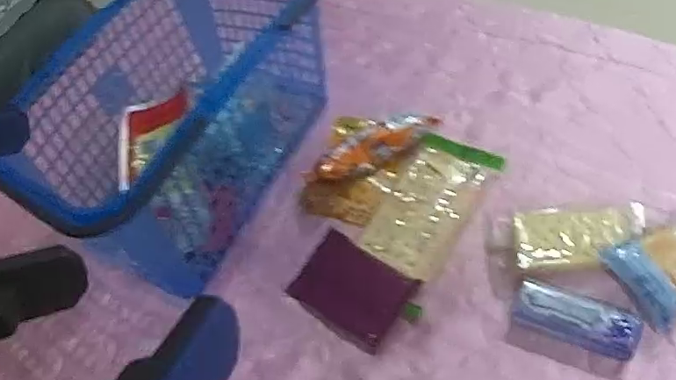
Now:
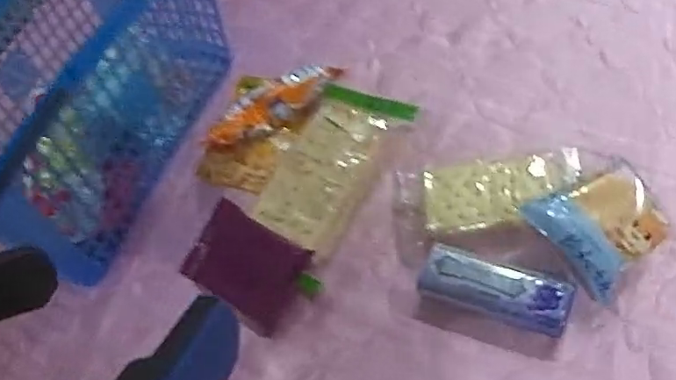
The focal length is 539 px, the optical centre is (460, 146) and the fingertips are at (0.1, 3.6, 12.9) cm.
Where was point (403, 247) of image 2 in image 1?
[494, 280]
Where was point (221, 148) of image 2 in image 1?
[326, 182]
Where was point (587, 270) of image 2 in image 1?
[652, 306]
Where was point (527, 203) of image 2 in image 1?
[603, 248]
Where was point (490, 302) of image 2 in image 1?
[573, 329]
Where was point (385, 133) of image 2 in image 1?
[478, 180]
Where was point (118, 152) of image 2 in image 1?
[218, 175]
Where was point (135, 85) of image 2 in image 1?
[255, 117]
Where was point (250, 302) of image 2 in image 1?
[356, 322]
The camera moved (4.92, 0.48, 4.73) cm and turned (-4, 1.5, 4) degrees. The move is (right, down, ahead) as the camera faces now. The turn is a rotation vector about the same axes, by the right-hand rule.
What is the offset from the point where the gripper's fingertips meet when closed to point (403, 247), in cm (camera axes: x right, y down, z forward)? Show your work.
Same point in image 1: (494, 280)
Lens distortion: small
With the camera's turn undone = (494, 280) rotated by (4, -1.5, -4) degrees = (487, 238)
Parallax in x = 487 - 403 = 84 px
Pixels from centre = 487 - 460 = 27 px
Depth = (focal length · move right - pixels from centre · move ahead) / parallax = (539 · 4.92 - 27 · 4.73) / 84 = (2651.88 - 127.71) / 84 = 2524.17 / 84 = 30.0 cm
Right of the camera = (x - centre x) · depth / focal length = (403 - 460) · 30.0 / 539 = -3.2 cm
Down from the camera = (y - centre y) · depth / focal length = (247 - 146) · 30.0 / 539 = 5.6 cm
From the fingertips = (right, down, depth) - fingertips = (-3.2, 5.6, 30.0) - (0.1, 3.6, 12.9) = (-3.3, 2.0, 17.1) cm
Would the fingertips close on that exact spot? no
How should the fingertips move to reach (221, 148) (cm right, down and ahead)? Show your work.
Same point in image 1: (326, 182)
Lens distortion: too large to triangulate
Depth by eye ≈ 32.5 cm
Right of the camera ≈ -15.5 cm
Down from the camera ≈ 0.2 cm
From the fingertips = (right, down, depth) - fingertips = (-15.5, 0.2, 32.5) - (0.1, 3.6, 12.9) = (-15.6, -3.4, 19.6) cm
Would the fingertips close on that exact spot? no
